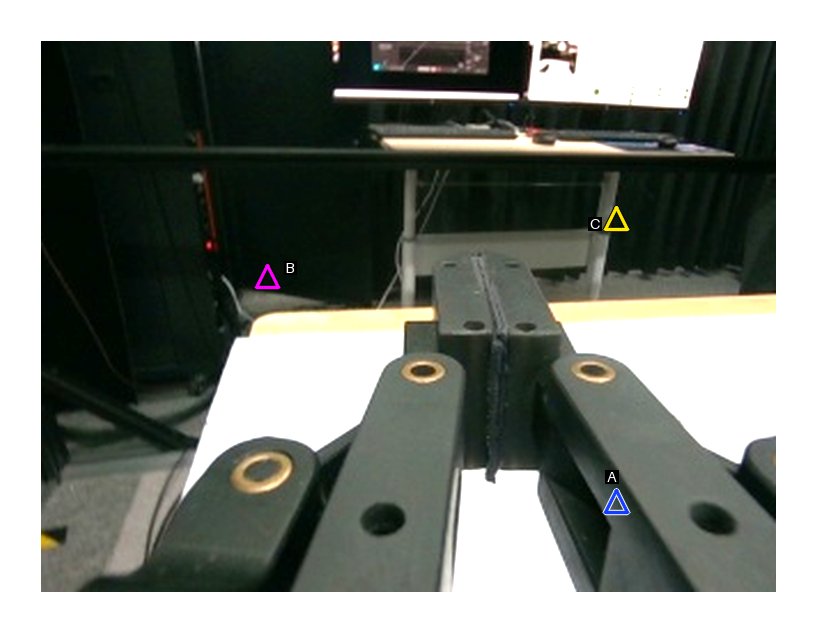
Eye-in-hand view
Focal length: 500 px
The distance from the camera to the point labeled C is 255 cm.
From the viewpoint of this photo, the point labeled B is 207 cm away.
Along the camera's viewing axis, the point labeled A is 6 cm out.
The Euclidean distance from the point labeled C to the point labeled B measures 177 cm.
